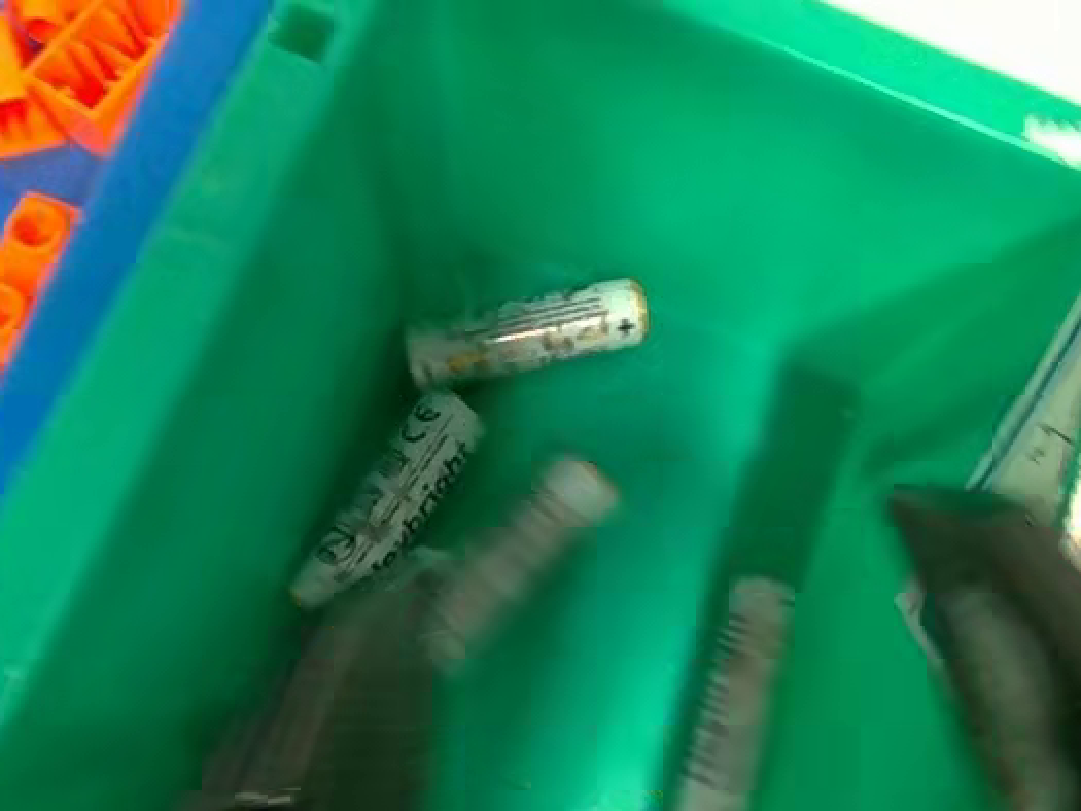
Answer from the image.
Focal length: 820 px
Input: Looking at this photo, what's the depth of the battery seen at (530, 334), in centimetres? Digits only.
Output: 17.4
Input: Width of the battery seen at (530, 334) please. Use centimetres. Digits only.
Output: 1.4
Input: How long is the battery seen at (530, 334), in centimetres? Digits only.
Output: 5.2
